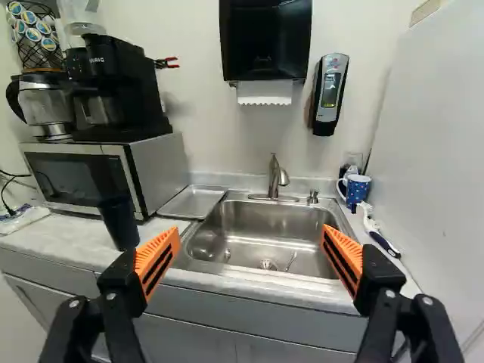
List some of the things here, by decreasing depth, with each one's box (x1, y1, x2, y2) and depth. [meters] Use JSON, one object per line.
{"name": "stainless steel sink", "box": [174, 191, 354, 280], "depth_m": 0.951}
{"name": "metal tray", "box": [157, 185, 228, 220], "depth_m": 0.906}
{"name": "metal faucet", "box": [268, 153, 290, 199], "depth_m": 0.855}
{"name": "blue mug", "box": [337, 174, 371, 209], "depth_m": 0.756}
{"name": "silver microwave", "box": [20, 133, 189, 220], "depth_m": 0.682}
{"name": "dish brush", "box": [358, 201, 402, 259], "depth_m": 0.671}
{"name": "black coffee maker", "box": [65, 33, 172, 142], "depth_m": 0.665}
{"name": "black paper towel dispenser", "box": [219, 0, 312, 81], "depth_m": 0.576}
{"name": "black cup", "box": [98, 197, 140, 251], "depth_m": 0.534}

